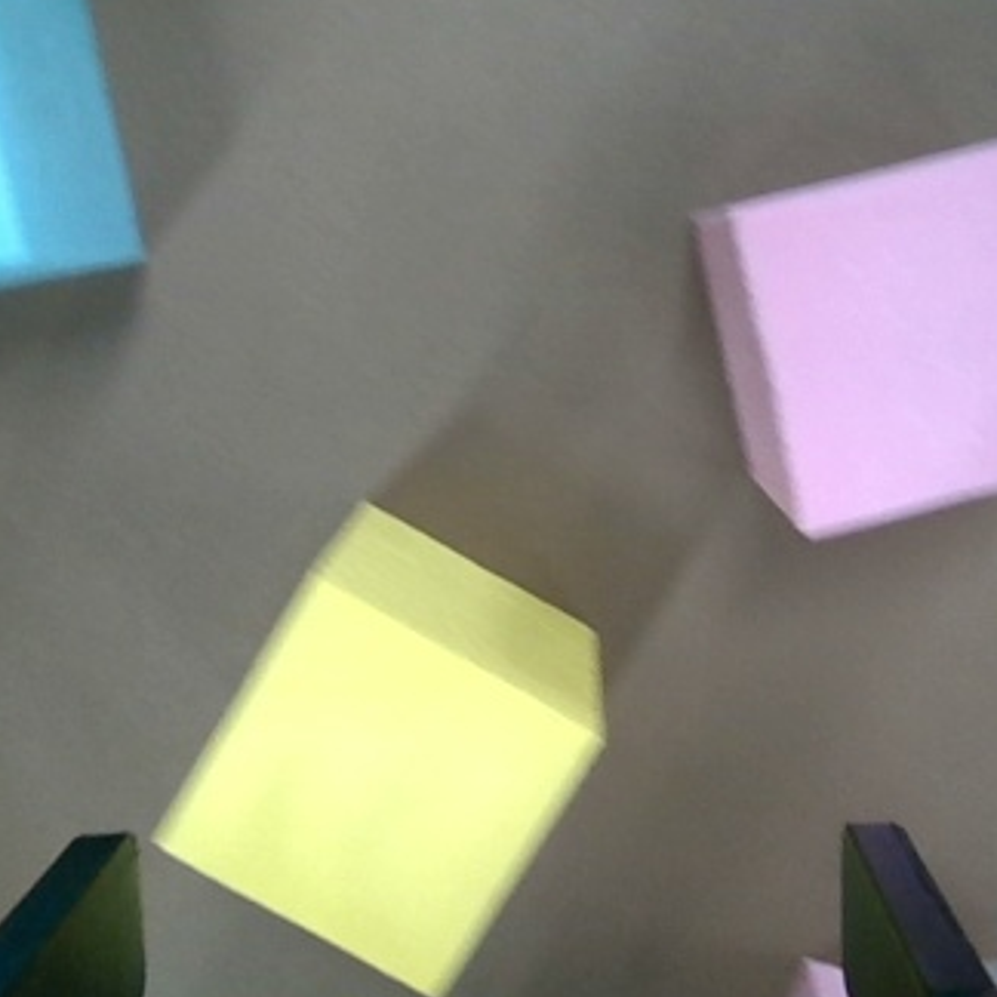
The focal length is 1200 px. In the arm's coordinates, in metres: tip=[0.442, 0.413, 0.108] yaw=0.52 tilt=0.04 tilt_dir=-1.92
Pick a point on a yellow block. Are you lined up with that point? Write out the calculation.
Yellow block: pixel (410, 733)
Where the gripper would land: (516, 708)
Offset right in the image ≈ -0.019 m
Offset up in the image ≈ -0.004 m
Image right, in the arm's axes = (cos(yaw), sin(yaw)) = (cos(0.52), sin(0.52)) = (0.868, 0.497)
Image up, in the arm's axes = (-sin(yaw), cos(yaw)) = (-0.497, 0.868)
Move = offset right × image right + offset up × image up = -0.019 × (0.868, 0.497) + (-0.004) × (-0.497, 0.868) = (-0.015, -0.013) m
Goal = tip + move = (0.442, 0.413) + (-0.015, -0.013) = (0.427, 0.400) m
Distance to move = √((-0.015)² + (-0.013)²) = 0.01985 m
Lined up (within 0.02 m)? 0.01985 < 0.02, so yes
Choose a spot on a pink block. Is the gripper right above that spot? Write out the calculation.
Pink block: pixel (915, 315)
Where the gripper would land: (516, 708)
Offset right in the image ≈ 0.071 m
Offset up in the image ≈ 0.069 m
Image right, in the arm's axes = (cos(yaw), sin(yaw)) = (cos(0.52), sin(0.52)) = (0.868, 0.497)
Image up, in the arm's axes = (-sin(yaw), cos(yaw)) = (-0.497, 0.868)
Move = offset right × image right + offset up × image up = 0.071 × (0.868, 0.497) + 0.069 × (-0.497, 0.868) = (0.027, 0.095) m
Goal = tip + move = (0.442, 0.413) + (0.027, 0.095) = (0.469, 0.508) m
Distance to move = √(0.027² + 0.095²) = 0.099 m
Lined up (within 0.02 m)? 0.099 ≥ 0.02, so no
